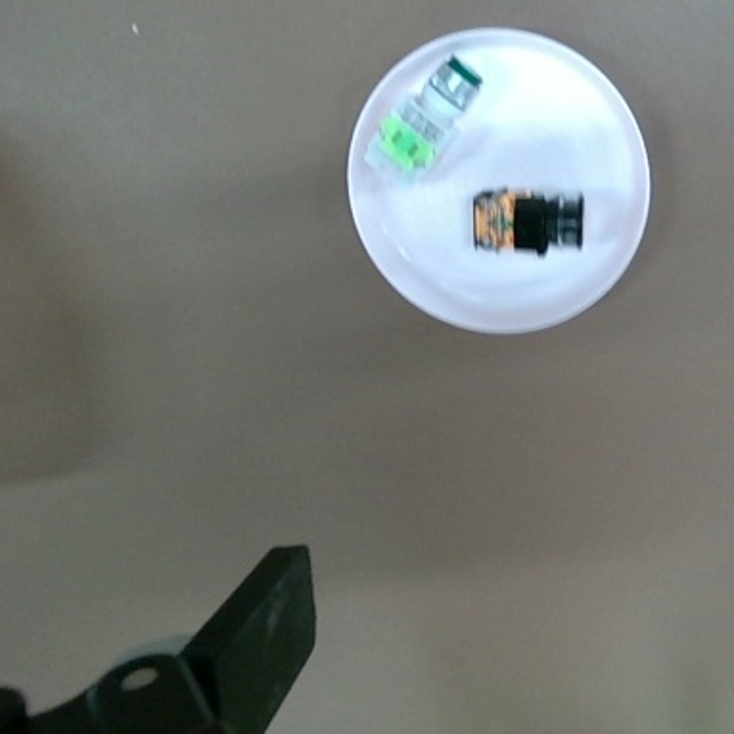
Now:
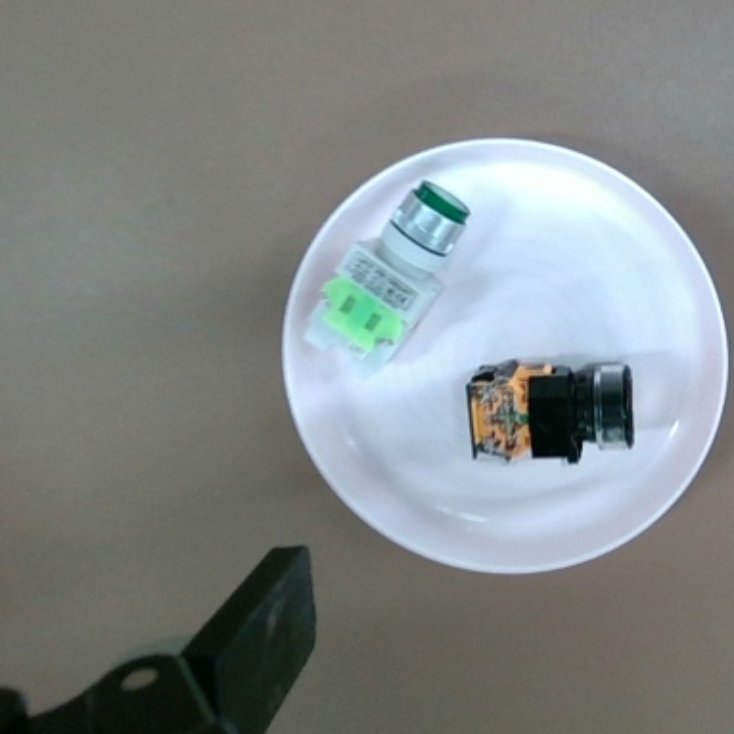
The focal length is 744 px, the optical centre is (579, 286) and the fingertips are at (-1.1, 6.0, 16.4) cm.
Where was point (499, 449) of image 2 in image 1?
[492, 244]
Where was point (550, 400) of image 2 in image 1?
[528, 214]
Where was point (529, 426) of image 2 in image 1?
[513, 230]
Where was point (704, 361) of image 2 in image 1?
[634, 197]
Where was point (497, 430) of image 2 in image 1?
[491, 230]
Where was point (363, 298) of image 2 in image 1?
[407, 133]
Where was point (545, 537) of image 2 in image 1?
[519, 309]
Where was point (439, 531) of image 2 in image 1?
[447, 302]
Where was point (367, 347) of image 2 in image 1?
[407, 168]
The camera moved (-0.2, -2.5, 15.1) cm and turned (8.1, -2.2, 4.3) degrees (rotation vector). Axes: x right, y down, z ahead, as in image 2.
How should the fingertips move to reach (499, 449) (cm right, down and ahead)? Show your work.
Same point in image 1: (492, 244)
Lens distortion: small
Corrected for the turn = (492, 244) rotated by (-8.1, 2.2, -4.3) degrees = (522, 355)
Parallax in y = 355 - 449 = -94 px
Pixels from centre = 355 - 286 = 69 px
Depth = (focal length · move down - pixels from centre · move ahead) / parallax = (744 · (-2.5) - 69 · 15.1) / (-94) = (-1860 - 1041.9) / (-94) = -2901.9 / (-94) = 30.9 cm
Right of the camera = (x - centre x) · depth / focal length = (499 - 579) · 30.9 / 744 = -3.3 cm
Down from the camera = (y - centre y) · depth / focal length = (449 - 286) · 30.9 / 744 = 6.8 cm
Offset = (right, down, depth) - fingertips = (-3.3, 6.8, 30.9) - (-1.1, 6.0, 16.4) = (-2.2, 0.8, 14.5) cm
Between the fingers? no
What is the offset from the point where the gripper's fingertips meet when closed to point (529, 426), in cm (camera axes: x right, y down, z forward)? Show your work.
Same point in image 1: (513, 230)
Lens distortion: small
Corrected for the turn = (513, 230) rotated by (-8.1, 2.2, -4.3) degrees = (542, 339)
Parallax in y = 339 - 426 = -87 px
Pixels from centre = 339 - 286 = 53 px
Depth = (focal length · move down - pixels from centre · move ahead) / parallax = (744 · (-2.5) - 53 · 15.1) / (-87) = (-1860 - 800.3) / (-87) = -2660.3 / (-87) = 30.6 cm
Right of the camera = (x - centre x) · depth / focal length = (529 - 579) · 30.6 / 744 = -2.1 cm
Down from the camera = (y - centre y) · depth / focal length = (426 - 286) · 30.6 / 744 = 5.8 cm
Offset = (right, down, depth) - fingertips = (-2.1, 5.8, 30.6) - (-1.1, 6.0, 16.4) = (-1.0, -0.2, 14.2) cm
Between the fingers? no
